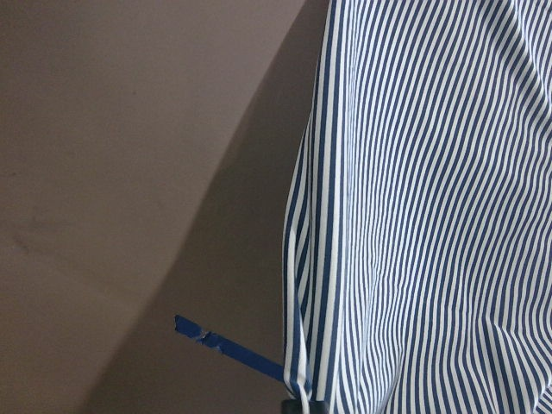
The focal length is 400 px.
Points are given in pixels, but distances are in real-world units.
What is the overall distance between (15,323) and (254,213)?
6.46 inches

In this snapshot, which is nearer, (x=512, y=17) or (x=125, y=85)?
(x=125, y=85)

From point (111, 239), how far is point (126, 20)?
0.143m

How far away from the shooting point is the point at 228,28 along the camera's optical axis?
27.7cm

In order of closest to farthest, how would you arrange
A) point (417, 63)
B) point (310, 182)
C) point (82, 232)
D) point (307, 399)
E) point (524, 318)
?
1. point (307, 399)
2. point (310, 182)
3. point (82, 232)
4. point (417, 63)
5. point (524, 318)

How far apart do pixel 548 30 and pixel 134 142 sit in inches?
13.29

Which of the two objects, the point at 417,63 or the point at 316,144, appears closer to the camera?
the point at 316,144

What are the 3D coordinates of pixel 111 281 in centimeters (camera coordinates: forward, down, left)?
(26.0, 4.7, 10.7)

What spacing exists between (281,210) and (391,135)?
10.4 centimetres

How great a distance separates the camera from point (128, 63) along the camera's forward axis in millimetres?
262

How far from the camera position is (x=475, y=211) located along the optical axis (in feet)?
1.039

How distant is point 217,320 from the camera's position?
275 millimetres

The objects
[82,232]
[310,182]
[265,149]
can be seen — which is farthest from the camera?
[265,149]

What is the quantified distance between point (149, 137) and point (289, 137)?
96 mm

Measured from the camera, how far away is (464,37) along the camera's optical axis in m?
0.315

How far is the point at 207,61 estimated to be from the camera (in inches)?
10.77

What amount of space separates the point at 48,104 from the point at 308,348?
8.50 inches

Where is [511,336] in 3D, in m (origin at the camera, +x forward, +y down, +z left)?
(0.322, 0.103, -0.190)

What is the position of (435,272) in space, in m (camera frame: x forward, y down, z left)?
(0.314, 0.049, -0.125)

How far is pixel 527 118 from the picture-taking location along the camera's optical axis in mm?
327

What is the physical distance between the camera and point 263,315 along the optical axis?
11.12 inches

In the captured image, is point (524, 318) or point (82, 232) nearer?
point (82, 232)

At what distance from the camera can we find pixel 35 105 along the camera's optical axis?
0.818 ft
